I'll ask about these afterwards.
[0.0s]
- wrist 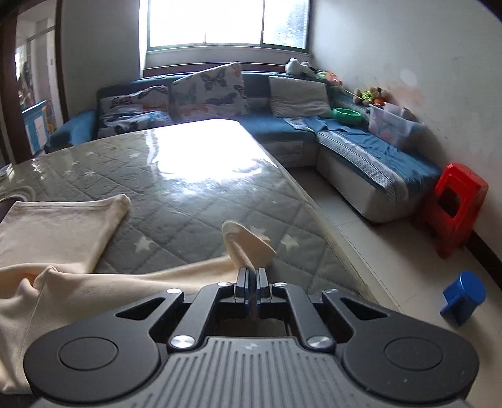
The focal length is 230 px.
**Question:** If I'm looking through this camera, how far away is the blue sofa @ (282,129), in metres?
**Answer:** around 1.59 m

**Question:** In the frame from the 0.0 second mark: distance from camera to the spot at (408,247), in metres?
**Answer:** around 1.21 m

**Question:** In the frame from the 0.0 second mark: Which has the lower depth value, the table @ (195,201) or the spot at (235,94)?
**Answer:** the table @ (195,201)

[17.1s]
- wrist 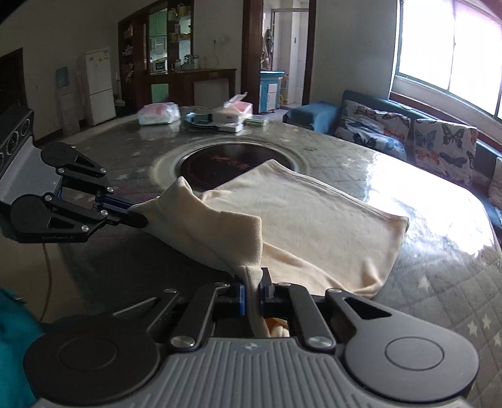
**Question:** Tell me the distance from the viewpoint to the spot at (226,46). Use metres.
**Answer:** around 2.30 m

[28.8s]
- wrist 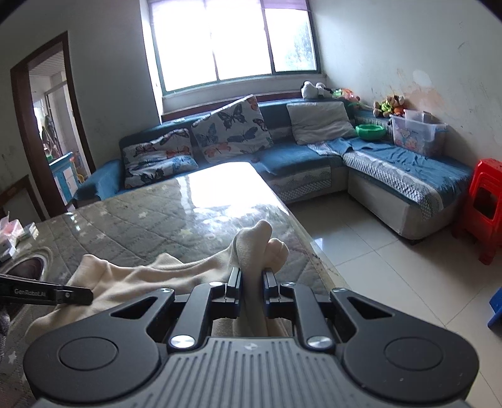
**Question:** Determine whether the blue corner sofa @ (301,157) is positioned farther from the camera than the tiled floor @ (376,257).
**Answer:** yes

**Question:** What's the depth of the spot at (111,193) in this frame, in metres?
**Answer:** around 1.46 m

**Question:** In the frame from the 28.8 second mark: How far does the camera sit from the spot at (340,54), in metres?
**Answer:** around 2.12 m

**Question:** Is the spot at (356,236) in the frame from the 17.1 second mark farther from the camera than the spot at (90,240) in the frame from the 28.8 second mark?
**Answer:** no

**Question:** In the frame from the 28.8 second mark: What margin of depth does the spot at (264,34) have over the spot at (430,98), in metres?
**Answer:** around 1.04 m

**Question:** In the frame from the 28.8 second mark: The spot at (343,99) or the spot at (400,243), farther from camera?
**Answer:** the spot at (343,99)

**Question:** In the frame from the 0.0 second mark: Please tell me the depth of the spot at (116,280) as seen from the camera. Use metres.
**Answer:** around 0.14 m

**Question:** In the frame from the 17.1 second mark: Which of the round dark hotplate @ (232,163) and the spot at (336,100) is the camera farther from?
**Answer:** the spot at (336,100)

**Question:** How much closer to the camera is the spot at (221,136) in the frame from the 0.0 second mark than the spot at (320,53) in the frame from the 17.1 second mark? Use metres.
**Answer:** 1.31 m

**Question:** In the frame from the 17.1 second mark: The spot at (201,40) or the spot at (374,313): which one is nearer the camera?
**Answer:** the spot at (374,313)

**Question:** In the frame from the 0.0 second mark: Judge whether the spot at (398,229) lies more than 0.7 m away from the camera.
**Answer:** yes

